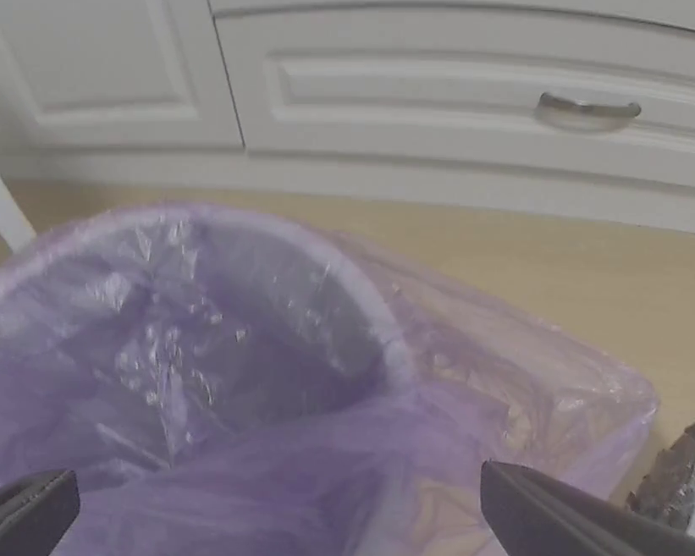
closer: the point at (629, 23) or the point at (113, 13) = The point at (629, 23)
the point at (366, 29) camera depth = 40 centimeters
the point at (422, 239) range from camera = 54 centimeters
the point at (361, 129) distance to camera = 50 centimeters
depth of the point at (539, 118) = 45 centimeters
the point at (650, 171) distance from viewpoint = 46 centimeters
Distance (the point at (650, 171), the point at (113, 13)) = 65 centimeters
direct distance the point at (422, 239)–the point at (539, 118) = 19 centimeters
